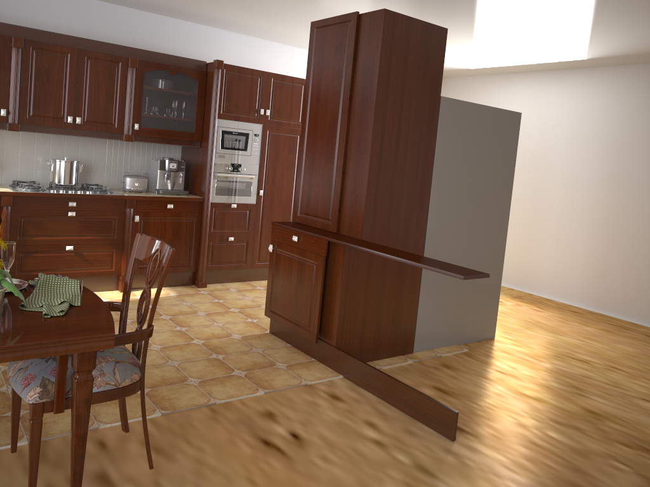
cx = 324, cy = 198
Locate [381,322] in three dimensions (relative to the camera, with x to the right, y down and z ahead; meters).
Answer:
(0.36, 0.80, 3.61)

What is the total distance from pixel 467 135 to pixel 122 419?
9.28ft

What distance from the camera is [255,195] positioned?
5381 mm

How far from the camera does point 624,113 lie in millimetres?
5471

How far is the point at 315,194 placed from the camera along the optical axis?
3.79m

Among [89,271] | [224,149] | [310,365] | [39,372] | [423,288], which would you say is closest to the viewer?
[39,372]

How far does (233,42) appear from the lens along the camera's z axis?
18.6 ft

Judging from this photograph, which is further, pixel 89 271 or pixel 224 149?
pixel 224 149

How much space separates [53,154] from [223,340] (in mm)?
2372

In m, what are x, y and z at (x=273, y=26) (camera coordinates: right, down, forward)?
(-0.48, -1.61, 5.26)

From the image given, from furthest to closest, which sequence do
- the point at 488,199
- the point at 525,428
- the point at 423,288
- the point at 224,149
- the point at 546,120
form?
the point at 546,120 > the point at 224,149 > the point at 488,199 > the point at 423,288 > the point at 525,428

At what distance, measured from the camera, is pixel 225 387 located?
302 centimetres

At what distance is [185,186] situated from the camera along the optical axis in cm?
539

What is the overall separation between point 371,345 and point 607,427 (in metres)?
1.37

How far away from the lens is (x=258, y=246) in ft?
17.9

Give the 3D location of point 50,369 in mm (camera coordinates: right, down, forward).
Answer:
(-818, 509, 1672)

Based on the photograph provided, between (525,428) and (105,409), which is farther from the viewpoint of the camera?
(525,428)

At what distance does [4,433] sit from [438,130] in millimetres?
2898

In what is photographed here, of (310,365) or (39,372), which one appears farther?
(310,365)

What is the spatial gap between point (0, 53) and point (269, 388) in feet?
10.2

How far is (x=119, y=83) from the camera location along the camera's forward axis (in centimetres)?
462

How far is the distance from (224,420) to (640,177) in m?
4.57

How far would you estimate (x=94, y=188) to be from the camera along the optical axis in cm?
457
